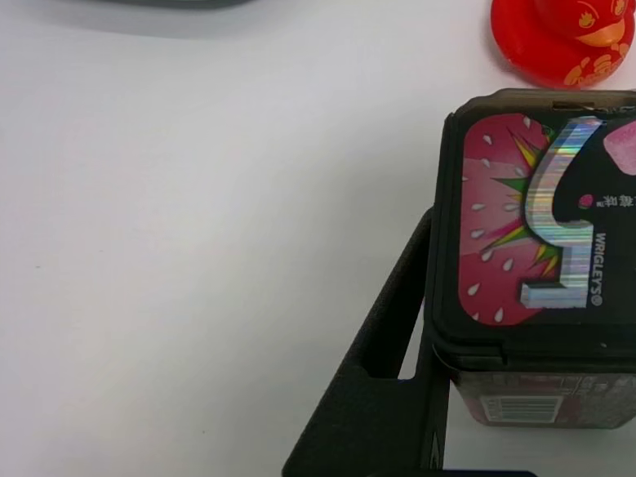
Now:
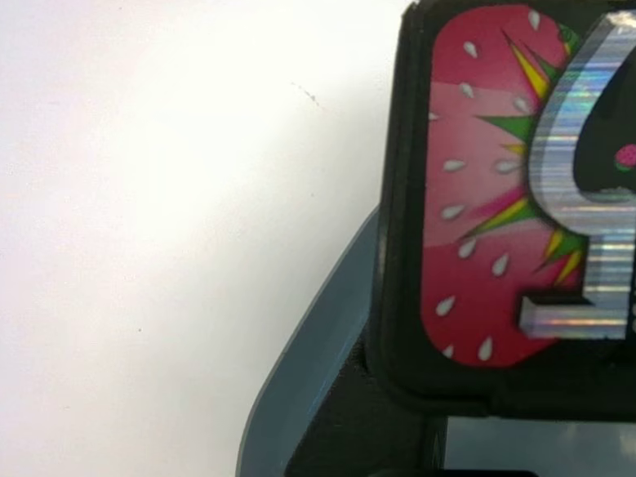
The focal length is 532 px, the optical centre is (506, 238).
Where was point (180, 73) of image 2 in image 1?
out of view
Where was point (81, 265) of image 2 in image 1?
out of view
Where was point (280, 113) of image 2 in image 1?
out of view
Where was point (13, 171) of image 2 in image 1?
out of view
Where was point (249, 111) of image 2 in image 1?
out of view
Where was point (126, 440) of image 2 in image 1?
out of view
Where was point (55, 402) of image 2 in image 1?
out of view
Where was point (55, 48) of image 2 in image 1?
out of view
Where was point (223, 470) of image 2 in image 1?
out of view
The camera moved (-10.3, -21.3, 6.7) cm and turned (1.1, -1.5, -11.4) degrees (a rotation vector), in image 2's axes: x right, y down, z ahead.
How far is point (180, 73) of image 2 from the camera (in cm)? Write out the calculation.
Same point in image 1: out of view, so can't triangulate
Depth ~ 20.9 cm
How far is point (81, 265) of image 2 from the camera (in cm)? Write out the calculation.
Same point in image 1: out of view, so can't triangulate
Depth ~ 17.9 cm
